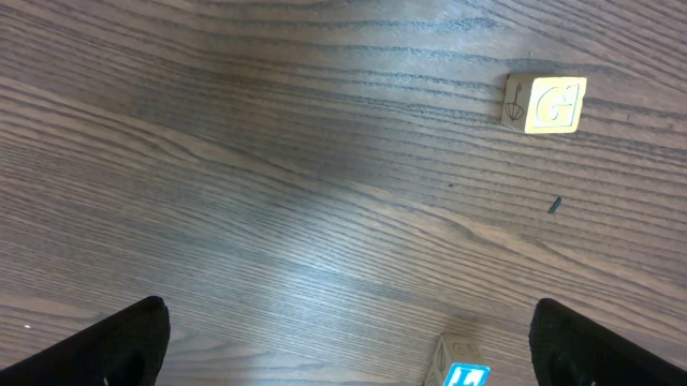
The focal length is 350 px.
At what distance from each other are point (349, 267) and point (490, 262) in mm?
106

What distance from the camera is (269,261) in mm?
257

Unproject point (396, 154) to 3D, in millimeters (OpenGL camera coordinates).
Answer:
(34, 26, -230)

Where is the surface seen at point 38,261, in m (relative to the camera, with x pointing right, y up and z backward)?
(-0.225, -0.049, -0.253)

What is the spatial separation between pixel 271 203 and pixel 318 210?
1.29 inches

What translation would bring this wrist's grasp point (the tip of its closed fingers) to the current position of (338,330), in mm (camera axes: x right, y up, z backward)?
(-4, -78, -188)

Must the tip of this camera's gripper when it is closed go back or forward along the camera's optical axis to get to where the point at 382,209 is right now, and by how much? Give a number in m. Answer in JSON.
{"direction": "forward", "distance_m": 0.149}

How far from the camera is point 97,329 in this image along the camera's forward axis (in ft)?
0.24

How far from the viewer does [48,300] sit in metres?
0.27

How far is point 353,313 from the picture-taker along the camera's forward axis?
0.909 feet

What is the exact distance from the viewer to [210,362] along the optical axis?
0.29m

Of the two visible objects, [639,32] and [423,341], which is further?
[423,341]

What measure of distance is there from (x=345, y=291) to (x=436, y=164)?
118 mm

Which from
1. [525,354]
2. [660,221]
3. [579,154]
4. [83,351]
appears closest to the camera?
[83,351]

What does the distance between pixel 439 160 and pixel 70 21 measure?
0.23 meters

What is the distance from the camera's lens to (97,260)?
25.4 centimetres

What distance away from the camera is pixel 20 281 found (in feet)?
0.85

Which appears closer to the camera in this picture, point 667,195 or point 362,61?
point 362,61

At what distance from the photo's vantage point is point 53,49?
0.661ft

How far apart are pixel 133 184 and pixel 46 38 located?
0.10 meters

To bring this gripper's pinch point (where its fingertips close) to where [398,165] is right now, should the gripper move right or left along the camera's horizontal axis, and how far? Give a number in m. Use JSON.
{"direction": "right", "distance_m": 0.037}

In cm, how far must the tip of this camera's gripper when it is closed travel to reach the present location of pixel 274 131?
15.3

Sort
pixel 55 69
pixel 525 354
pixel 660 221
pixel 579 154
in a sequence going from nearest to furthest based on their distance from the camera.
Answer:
1. pixel 55 69
2. pixel 579 154
3. pixel 660 221
4. pixel 525 354

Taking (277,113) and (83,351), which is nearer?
(83,351)

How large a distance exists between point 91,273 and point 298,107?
0.660 ft

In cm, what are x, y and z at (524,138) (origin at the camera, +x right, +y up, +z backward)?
(11.8, 3.6, -22.8)

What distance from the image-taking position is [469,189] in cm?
24.0
